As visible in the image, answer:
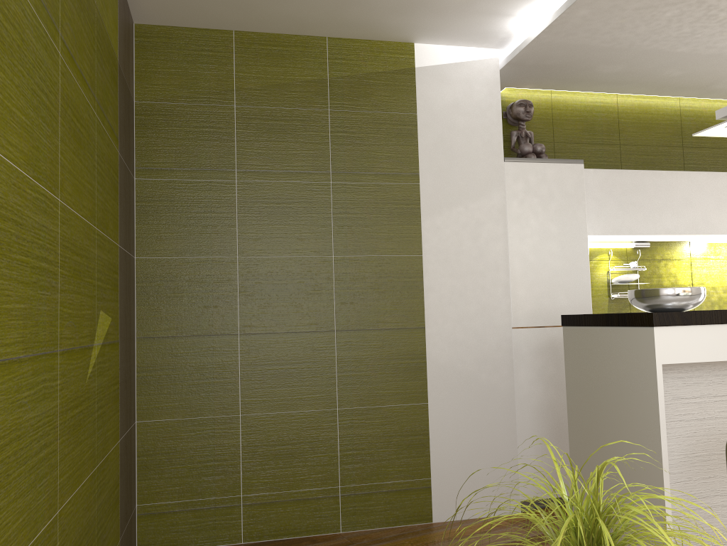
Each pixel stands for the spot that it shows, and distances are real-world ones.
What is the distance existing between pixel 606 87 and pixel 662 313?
244 cm

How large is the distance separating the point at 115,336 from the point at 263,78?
5.47ft

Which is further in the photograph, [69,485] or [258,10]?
[258,10]

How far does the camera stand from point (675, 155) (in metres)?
4.60

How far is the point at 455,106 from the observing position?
147 inches

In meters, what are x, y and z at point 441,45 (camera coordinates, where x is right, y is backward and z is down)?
(0.47, -3.75, -1.35)

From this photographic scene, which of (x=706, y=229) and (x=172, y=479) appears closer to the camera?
(x=172, y=479)

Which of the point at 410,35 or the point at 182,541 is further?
the point at 410,35

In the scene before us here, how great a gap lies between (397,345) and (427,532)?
1.01 meters

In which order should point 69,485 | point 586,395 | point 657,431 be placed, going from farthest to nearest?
point 586,395 > point 657,431 > point 69,485

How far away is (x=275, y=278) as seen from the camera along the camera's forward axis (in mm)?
3418

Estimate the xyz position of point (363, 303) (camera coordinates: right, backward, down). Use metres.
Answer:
(0.00, -3.52, 0.17)

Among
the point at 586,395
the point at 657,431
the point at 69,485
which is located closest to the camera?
the point at 69,485

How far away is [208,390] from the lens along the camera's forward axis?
10.8ft

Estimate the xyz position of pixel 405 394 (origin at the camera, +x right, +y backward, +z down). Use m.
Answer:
(0.23, -3.53, 0.68)

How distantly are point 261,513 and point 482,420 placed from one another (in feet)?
4.35

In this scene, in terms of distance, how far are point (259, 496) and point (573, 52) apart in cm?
307

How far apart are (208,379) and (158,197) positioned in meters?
0.99

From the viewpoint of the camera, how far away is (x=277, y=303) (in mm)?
3409

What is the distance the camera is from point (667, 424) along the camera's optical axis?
102 inches

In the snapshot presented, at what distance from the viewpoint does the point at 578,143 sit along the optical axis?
14.5 ft

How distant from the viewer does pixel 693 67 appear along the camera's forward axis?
4.00 metres

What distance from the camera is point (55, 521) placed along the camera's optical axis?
1640mm
